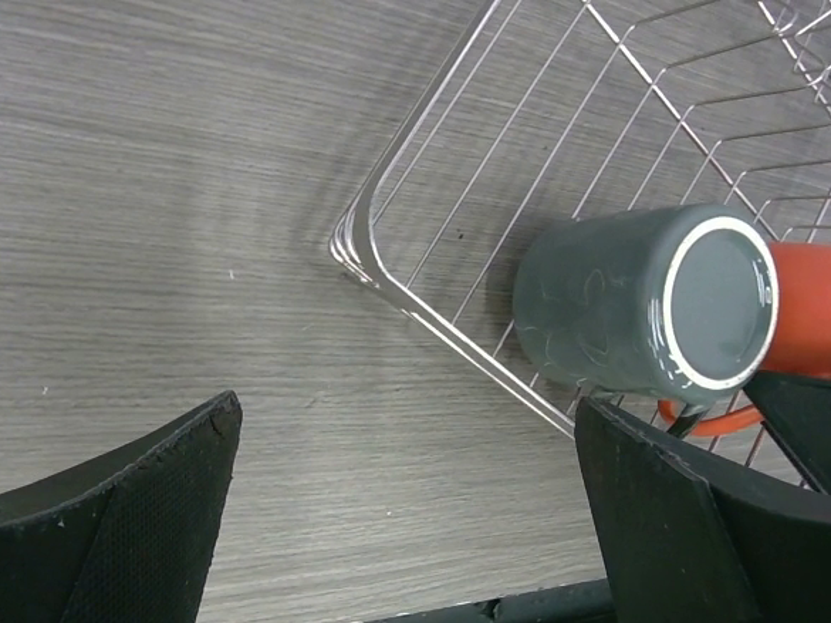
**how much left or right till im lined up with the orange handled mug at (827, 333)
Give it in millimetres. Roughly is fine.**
183 to the right

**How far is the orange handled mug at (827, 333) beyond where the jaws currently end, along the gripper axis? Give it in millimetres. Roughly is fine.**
78

